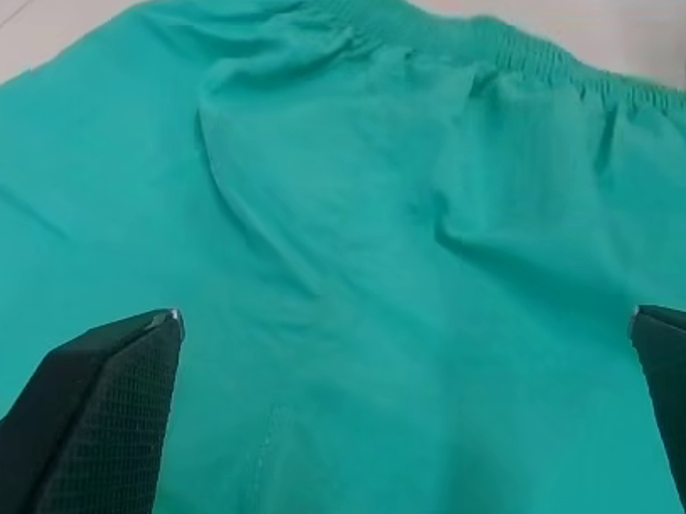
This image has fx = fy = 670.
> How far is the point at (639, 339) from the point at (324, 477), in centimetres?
8.7 centimetres
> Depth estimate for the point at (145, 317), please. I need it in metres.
0.099 metres
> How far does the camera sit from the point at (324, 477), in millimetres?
160 millimetres
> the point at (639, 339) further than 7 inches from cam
no
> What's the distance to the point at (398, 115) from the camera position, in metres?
0.256 metres
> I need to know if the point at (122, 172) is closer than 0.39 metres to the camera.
yes
